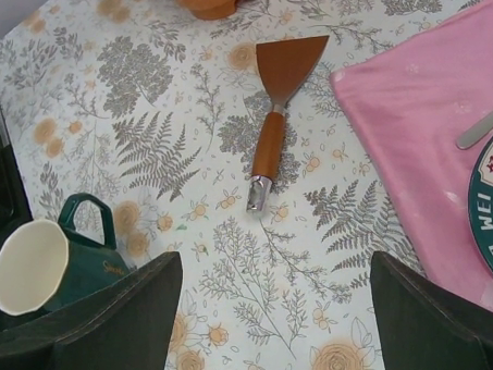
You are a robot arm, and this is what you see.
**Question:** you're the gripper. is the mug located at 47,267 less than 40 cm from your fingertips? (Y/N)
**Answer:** Y

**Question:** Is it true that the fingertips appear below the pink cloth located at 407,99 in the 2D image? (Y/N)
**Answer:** Y.

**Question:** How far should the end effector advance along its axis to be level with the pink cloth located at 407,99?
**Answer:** Something like 0.266 m.

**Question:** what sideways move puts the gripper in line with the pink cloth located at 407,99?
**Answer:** It comes to 0.125 m right.

